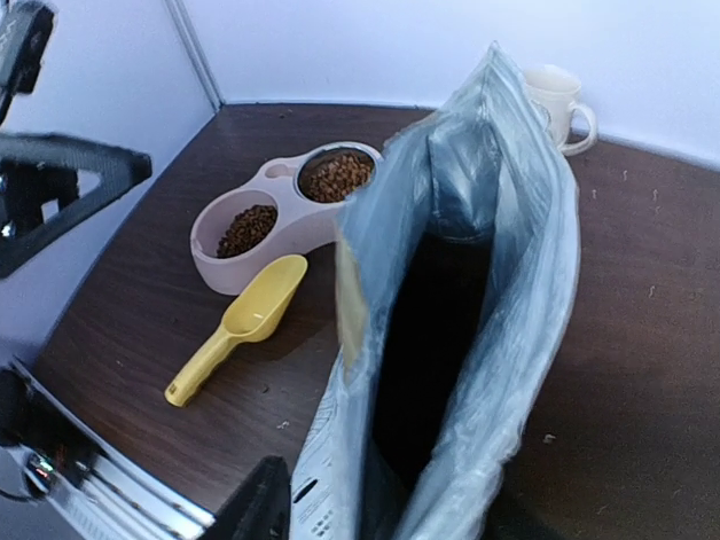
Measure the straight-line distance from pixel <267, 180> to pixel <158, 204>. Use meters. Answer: 0.261 meters
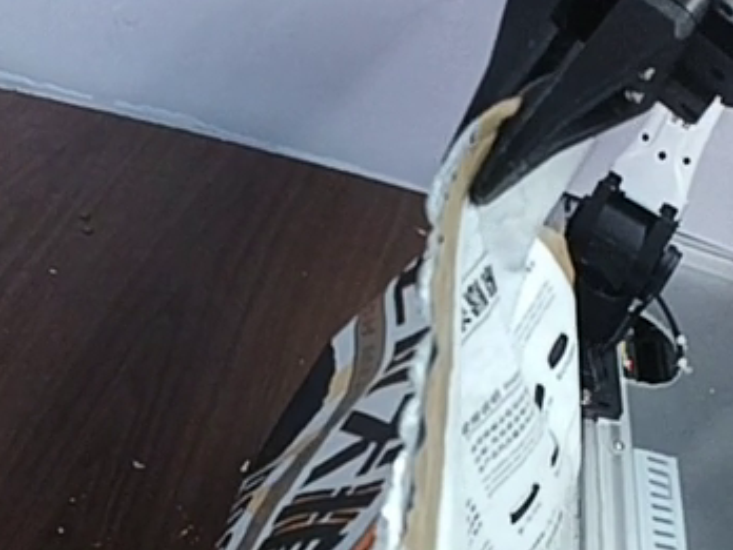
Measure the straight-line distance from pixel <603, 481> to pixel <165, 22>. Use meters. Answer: 0.622 meters
